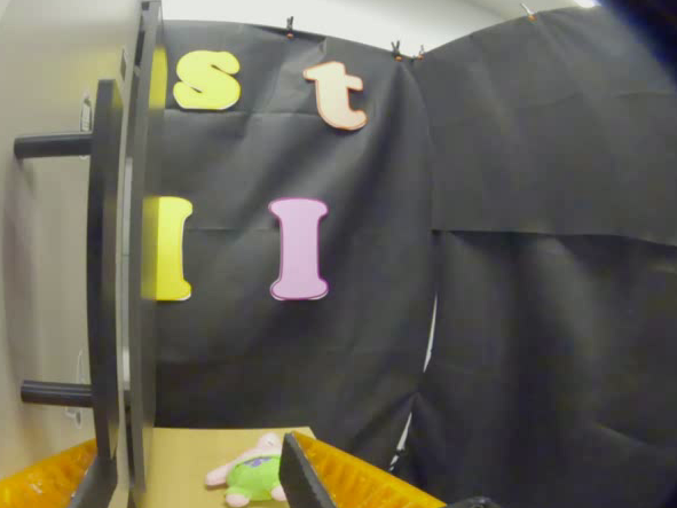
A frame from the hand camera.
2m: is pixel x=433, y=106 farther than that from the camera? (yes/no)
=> No
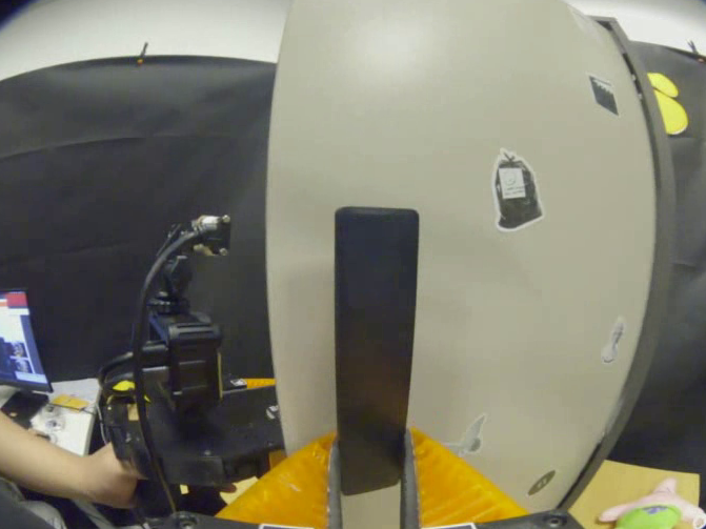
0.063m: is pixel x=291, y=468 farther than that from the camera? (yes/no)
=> Yes
